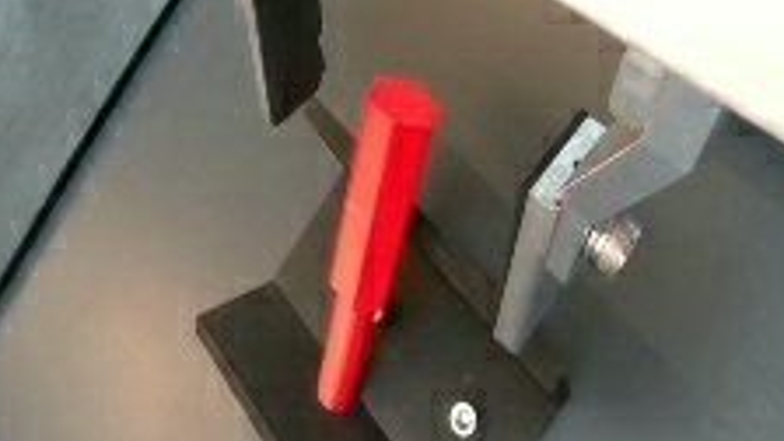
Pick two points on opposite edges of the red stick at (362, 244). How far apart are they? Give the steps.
True span: about 1.9 cm
Edges: (339, 238), (396, 253)
Span in pixels = sqrt((396 - 339)^2 + (253 - 238)^2) = 59 px
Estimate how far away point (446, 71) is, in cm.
24.4
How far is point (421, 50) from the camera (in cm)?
25.0
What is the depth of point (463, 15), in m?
0.245
